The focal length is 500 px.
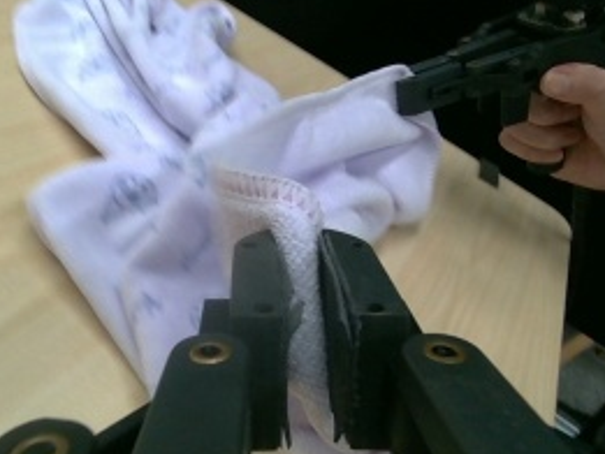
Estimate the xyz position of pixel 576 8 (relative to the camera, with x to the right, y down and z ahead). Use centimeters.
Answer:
(15.5, -12.5, 30.7)

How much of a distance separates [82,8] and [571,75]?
0.339 meters

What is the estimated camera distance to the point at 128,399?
182mm

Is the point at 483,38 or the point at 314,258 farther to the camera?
the point at 483,38

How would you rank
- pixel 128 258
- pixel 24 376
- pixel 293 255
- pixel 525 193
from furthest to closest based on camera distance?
1. pixel 525 193
2. pixel 128 258
3. pixel 24 376
4. pixel 293 255

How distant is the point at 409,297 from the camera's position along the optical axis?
304 mm

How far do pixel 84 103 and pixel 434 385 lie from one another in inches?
11.25

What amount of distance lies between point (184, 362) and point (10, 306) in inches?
6.16

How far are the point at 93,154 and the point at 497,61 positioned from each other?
238mm

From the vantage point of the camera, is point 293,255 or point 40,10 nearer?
point 293,255

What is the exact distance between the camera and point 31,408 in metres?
0.164

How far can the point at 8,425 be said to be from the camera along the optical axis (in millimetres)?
157

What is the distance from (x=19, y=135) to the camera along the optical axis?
26.2 cm

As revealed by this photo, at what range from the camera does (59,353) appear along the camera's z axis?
18.3 cm

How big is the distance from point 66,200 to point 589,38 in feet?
0.955

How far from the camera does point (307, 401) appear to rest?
0.099 metres

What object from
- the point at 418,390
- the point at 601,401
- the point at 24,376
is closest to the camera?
the point at 418,390

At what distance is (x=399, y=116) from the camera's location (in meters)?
0.315

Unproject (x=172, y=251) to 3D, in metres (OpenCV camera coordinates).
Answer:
(-0.051, 0.010, 0.194)

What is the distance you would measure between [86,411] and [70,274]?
0.059 m

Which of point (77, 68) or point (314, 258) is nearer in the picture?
point (314, 258)

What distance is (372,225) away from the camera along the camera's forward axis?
30.3cm

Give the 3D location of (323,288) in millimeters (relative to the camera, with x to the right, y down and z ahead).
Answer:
(4, 12, 103)
